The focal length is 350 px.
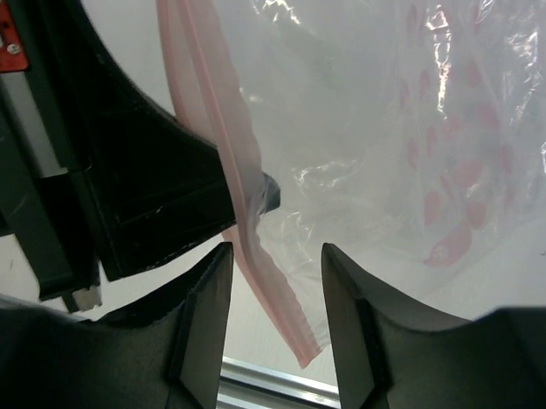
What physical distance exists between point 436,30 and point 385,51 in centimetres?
5.0

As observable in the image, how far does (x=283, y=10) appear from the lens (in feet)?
1.15

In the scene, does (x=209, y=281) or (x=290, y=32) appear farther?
(x=290, y=32)

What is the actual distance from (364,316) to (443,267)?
303 mm

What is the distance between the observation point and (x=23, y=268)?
1.410 feet

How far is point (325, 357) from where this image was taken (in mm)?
368

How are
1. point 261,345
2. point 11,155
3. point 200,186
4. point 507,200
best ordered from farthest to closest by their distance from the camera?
point 261,345, point 507,200, point 200,186, point 11,155

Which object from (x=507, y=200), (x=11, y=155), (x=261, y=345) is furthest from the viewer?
(x=261, y=345)

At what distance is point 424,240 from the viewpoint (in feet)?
1.11

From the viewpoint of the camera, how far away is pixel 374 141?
13.48 inches

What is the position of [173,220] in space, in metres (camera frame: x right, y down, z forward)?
(-0.041, 0.007, 0.142)

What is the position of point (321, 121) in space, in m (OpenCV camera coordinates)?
(0.050, -0.084, 0.351)

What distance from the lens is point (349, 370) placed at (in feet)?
0.30

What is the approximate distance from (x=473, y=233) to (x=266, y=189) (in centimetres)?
25.9

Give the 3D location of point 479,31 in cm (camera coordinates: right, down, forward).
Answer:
(19.5, -16.4, 31.9)

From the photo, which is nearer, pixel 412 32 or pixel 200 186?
pixel 200 186

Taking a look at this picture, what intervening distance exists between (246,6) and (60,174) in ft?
1.04

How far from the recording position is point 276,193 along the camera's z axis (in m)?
0.17

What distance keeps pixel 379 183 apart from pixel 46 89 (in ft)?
0.99

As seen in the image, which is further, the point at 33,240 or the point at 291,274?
the point at 291,274

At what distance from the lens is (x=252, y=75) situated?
361 mm

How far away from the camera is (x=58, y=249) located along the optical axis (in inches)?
4.27

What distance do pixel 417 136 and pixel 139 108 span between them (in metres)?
0.29
